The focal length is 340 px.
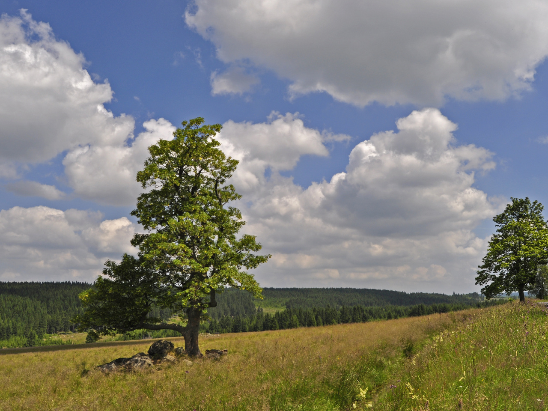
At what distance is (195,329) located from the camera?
20810mm

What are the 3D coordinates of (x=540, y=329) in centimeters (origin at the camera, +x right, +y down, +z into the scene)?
(703, 329, 857)

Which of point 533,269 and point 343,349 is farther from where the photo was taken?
point 533,269

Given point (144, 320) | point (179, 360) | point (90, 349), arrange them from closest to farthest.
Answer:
1. point (179, 360)
2. point (144, 320)
3. point (90, 349)

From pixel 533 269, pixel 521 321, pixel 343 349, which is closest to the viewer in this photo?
pixel 521 321

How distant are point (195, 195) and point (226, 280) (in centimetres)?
573

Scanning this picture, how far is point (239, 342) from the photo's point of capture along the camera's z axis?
30.9m

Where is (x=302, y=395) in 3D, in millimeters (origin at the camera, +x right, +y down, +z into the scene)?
(677, 4482, 8133)

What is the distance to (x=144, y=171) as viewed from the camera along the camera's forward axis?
20994 mm

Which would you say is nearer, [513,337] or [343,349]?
[513,337]

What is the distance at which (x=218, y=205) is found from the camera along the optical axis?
21942 mm

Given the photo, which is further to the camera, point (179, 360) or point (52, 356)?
point (52, 356)

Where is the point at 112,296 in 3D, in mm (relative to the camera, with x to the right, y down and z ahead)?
(-9330, 5248, 20812)

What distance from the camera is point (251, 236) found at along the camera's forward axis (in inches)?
848

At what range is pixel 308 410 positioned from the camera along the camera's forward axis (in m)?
7.52

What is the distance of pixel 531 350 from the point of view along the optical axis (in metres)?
7.11

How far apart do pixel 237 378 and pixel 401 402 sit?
177 inches

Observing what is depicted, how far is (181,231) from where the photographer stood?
20125mm

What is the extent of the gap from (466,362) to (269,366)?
6.02 metres

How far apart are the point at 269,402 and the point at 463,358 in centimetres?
452

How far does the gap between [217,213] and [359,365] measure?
12.6 metres

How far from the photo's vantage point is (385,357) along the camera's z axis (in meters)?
12.2

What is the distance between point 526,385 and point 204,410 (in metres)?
5.83
